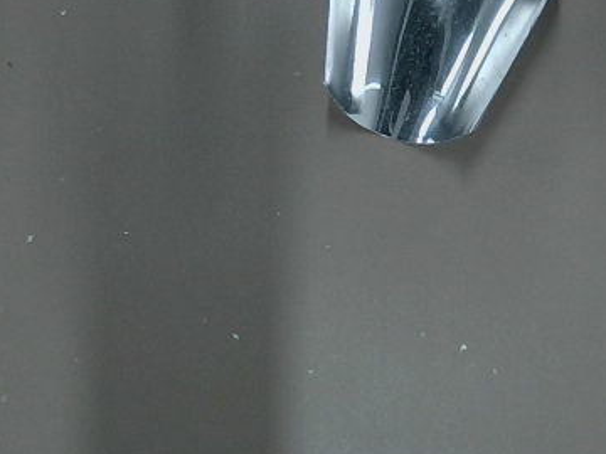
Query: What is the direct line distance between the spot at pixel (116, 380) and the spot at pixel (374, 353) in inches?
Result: Around 4.6 in.
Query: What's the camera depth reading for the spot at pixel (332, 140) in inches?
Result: Around 13.8 in.
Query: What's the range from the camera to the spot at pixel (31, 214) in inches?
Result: Around 14.5 in.
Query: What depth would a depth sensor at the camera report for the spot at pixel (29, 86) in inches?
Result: Around 14.4 in.
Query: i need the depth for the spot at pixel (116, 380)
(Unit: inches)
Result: Around 14.5 in.
